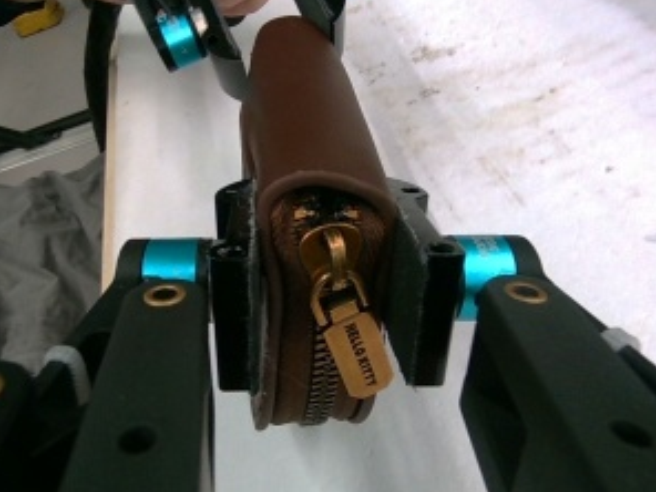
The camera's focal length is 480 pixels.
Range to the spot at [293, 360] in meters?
0.099 m
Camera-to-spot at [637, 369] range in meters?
0.070 m
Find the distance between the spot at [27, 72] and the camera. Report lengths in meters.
1.812 m
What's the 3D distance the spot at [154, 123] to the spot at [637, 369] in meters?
0.258 m
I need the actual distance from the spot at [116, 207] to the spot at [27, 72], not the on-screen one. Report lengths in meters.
2.043 m
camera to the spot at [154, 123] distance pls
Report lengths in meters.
0.267 m
